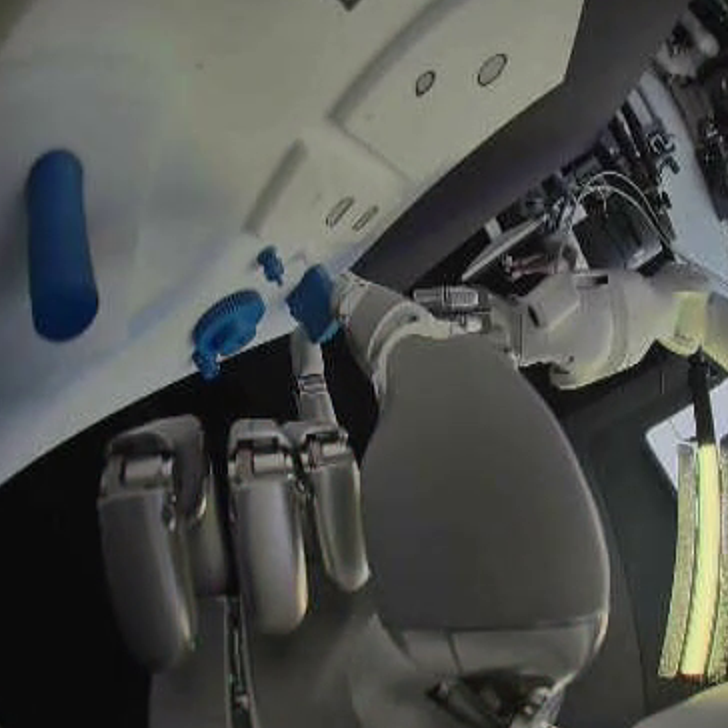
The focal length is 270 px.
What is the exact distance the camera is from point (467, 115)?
6.01 inches

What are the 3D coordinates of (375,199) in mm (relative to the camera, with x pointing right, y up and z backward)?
(8, 101, -193)

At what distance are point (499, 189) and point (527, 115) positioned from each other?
0.626 feet

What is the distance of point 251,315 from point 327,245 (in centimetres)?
7.6

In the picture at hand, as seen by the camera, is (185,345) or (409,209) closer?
(185,345)

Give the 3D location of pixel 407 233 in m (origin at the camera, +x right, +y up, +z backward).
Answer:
(0.054, 0.135, -0.331)

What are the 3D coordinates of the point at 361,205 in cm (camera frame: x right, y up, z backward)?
(-0.3, 9.4, -18.8)

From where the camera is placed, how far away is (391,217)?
0.252 meters

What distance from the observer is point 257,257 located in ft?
0.567

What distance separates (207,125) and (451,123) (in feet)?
0.498

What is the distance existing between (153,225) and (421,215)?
281mm

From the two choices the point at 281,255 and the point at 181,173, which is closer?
the point at 181,173

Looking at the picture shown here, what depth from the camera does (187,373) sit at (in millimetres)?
229

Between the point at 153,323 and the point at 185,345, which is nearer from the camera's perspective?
the point at 153,323

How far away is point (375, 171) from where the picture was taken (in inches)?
6.48

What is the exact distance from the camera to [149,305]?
125 millimetres

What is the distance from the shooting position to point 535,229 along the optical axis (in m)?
1.170

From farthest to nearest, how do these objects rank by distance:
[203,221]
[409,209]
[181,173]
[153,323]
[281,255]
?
1. [409,209]
2. [281,255]
3. [153,323]
4. [203,221]
5. [181,173]

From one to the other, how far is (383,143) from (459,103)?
0.056 metres

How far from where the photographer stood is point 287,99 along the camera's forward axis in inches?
3.52

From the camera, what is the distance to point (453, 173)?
9.62 inches

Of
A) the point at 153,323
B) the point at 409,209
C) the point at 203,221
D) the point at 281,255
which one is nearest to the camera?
the point at 203,221

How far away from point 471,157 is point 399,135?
137mm
